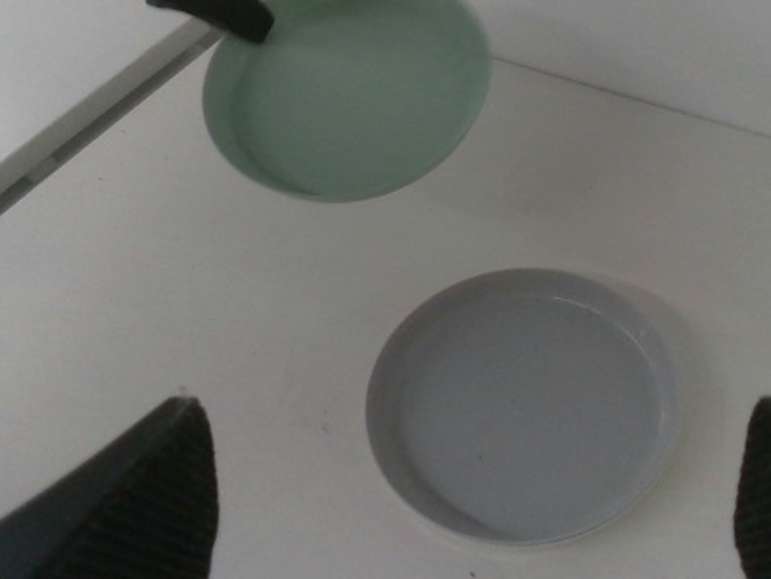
<question>Give me the depth of the mint green bowl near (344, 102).</question>
<answer>~21.2 in</answer>
<question>Is the mint green bowl on the gripper's right or left side?</question>
<answer>Left</answer>
